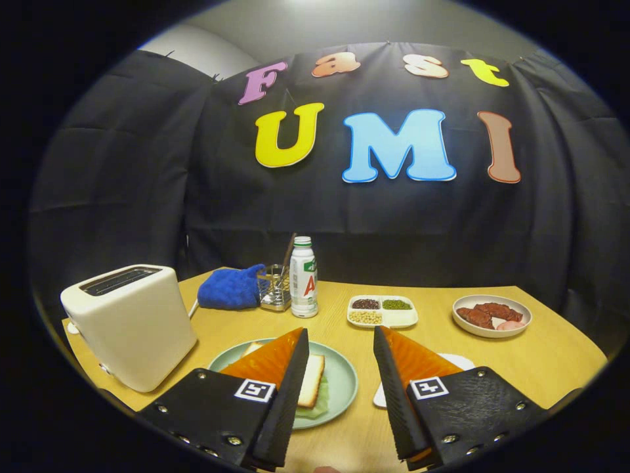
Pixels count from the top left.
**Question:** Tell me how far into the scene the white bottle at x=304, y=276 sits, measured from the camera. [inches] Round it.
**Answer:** The depth is 18 in.

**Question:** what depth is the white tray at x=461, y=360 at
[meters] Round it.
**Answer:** Maybe 0.22 m.

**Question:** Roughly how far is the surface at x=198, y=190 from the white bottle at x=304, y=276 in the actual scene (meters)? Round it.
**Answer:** Roughly 0.88 m in a straight line.

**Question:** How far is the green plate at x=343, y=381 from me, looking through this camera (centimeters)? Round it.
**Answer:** It's roughly 23 cm from the lens.

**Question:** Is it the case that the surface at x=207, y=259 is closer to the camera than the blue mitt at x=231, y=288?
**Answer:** no

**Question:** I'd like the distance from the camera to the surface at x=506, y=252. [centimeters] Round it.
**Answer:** I'd say 49 cm.

